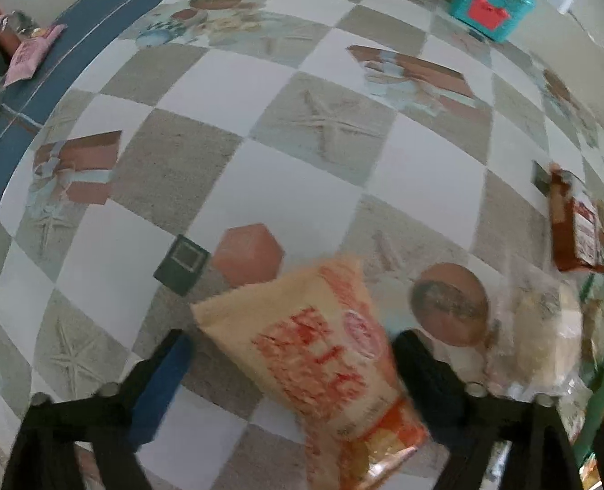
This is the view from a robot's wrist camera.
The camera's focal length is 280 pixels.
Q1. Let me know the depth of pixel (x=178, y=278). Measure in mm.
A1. 118 millimetres.

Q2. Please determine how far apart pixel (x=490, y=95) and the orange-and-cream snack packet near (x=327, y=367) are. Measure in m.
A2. 0.228 metres.

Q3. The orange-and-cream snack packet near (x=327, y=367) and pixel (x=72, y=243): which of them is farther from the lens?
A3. Pixel (x=72, y=243).

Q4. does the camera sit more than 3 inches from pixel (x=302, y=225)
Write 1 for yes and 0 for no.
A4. 1

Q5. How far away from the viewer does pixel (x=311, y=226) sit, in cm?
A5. 12.7 centimetres.

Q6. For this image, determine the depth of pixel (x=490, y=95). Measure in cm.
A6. 15.8 centimetres.

